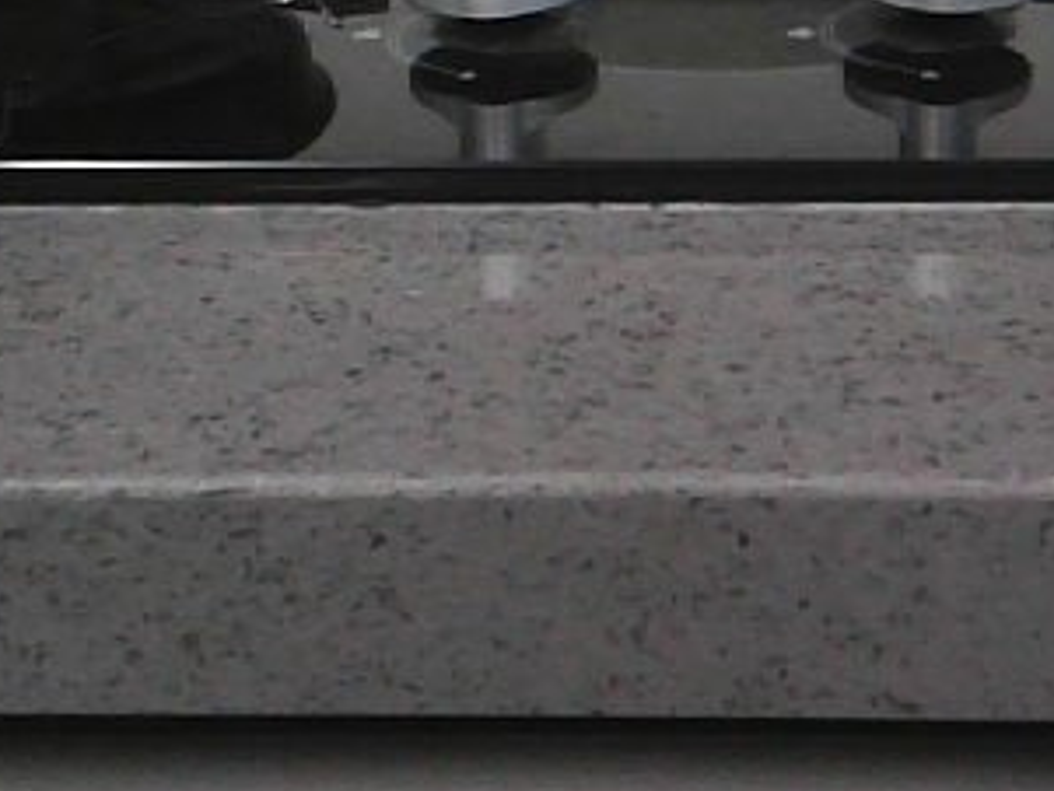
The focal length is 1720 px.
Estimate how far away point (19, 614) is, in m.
0.243
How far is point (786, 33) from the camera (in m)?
0.410
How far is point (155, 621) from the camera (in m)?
0.243
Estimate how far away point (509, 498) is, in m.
0.234
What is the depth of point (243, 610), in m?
0.242
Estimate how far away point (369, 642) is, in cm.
24.3
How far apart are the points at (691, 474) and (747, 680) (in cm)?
3.4
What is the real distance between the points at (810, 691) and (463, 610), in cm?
5.1
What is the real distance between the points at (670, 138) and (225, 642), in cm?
63.2
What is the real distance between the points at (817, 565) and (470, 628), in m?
0.050
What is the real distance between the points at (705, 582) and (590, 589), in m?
0.016
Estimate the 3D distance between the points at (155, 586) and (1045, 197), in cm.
16.4
